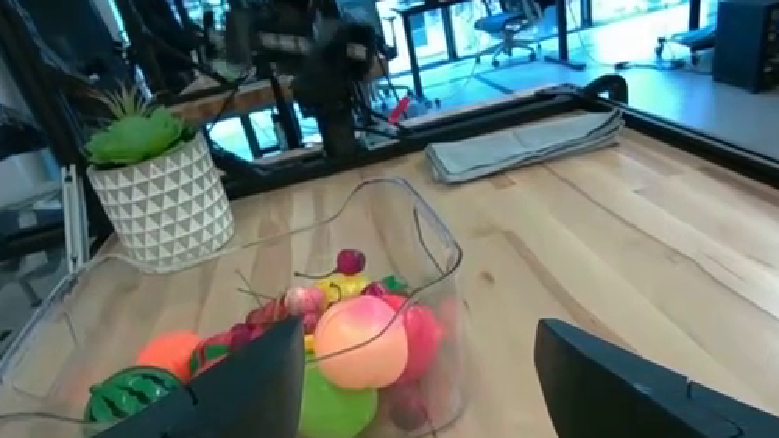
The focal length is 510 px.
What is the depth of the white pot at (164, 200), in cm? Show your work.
Physical size ≈ 12.2 cm
Opposite edges: (114, 224), (222, 188)
Apparent size = sqrt((222 - 114)^2 + (224 - 188)^2) = 114 px
Depth = focal length * physical size / apparent size = 510 * 12.2 / 114 = 54.6 cm
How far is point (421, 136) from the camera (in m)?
0.765
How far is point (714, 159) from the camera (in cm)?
52.6
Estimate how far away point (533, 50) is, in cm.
494.3
